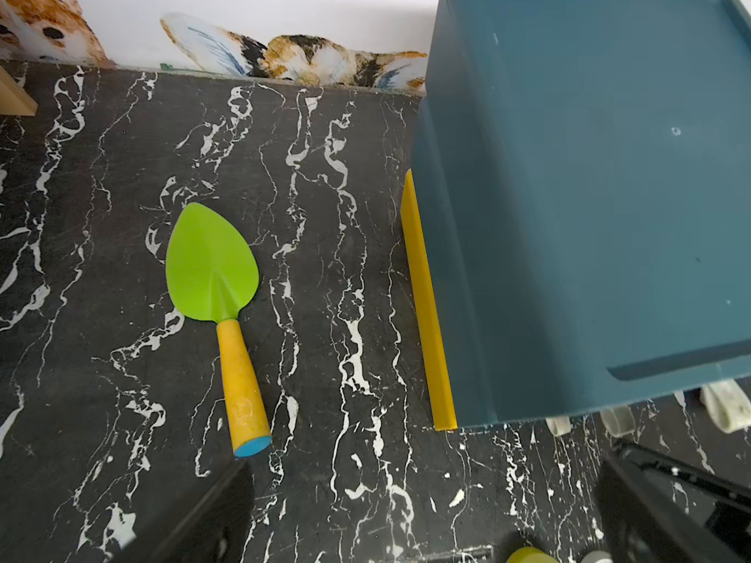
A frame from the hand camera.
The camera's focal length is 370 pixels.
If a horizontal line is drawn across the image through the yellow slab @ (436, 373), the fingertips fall below it.
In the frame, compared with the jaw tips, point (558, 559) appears lower.
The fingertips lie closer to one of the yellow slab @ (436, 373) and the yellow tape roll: the yellow slab.
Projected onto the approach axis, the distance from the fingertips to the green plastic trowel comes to 230 millimeters.
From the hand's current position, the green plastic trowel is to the left.
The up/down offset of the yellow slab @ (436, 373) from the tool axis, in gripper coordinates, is 99 millimeters down.
